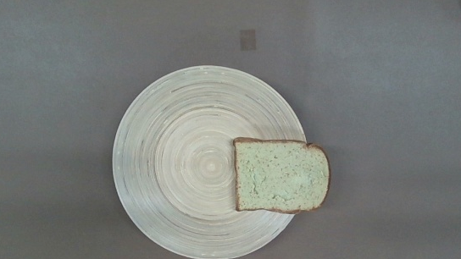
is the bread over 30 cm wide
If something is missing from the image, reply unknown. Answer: no
